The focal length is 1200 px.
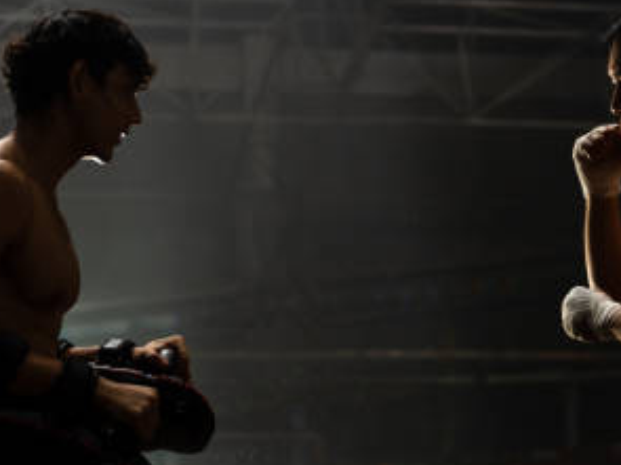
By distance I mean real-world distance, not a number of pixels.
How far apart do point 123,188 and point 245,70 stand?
211 centimetres

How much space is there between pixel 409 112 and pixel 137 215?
3.38m

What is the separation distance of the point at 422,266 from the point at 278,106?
230cm

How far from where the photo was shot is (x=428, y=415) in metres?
13.0

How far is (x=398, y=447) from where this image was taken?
12.8m

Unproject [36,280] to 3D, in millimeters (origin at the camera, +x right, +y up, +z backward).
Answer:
(-591, -105, -2607)

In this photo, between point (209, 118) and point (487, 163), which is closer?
point (209, 118)

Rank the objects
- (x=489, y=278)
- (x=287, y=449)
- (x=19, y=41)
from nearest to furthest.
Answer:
(x=19, y=41)
(x=287, y=449)
(x=489, y=278)

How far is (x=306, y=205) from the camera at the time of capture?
13886 millimetres

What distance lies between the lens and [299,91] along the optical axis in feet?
38.9

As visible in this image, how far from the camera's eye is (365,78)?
13490mm

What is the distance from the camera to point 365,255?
1402 centimetres

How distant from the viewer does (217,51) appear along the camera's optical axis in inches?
526

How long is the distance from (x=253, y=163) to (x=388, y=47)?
1990 millimetres

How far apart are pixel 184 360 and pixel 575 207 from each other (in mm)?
11972

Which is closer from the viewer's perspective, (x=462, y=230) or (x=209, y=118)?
(x=209, y=118)

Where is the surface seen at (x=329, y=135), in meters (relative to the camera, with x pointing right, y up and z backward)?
(0.22, 1.12, -14.01)

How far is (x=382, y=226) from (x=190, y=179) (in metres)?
2.31

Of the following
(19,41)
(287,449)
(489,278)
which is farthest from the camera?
(489,278)

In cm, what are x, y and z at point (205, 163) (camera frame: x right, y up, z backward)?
(-123, 81, -1419)

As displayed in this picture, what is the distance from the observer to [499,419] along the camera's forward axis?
1346 centimetres

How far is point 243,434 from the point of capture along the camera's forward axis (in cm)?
996
